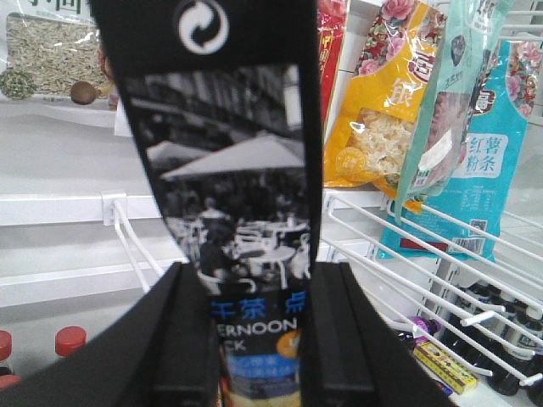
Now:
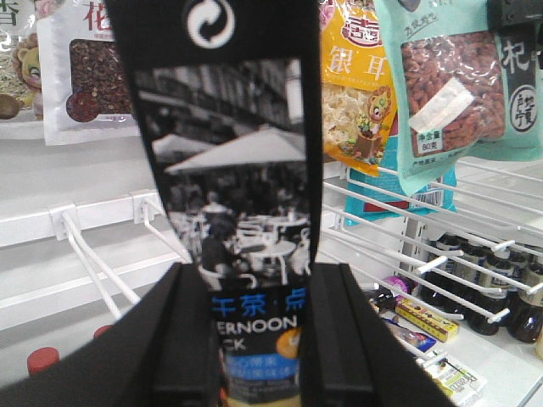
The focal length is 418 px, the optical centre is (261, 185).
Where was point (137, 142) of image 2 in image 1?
hidden
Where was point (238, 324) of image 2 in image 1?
moved
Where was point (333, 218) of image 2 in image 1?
[366, 247]
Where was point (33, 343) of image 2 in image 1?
[62, 321]
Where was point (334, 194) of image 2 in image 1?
[371, 223]
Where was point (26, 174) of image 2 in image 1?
[87, 158]
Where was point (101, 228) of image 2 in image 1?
[144, 220]
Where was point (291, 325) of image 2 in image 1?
moved
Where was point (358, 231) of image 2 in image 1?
[390, 264]
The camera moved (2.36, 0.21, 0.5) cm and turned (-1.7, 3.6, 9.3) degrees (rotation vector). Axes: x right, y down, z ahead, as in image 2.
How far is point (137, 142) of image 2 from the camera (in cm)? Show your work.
Same point in image 1: hidden, so can't triangulate
Depth by eye ~ 51.5 cm
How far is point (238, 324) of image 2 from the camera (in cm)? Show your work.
Same point in image 1: it moved, so can't triangulate
Depth by eye ~ 9.5 cm
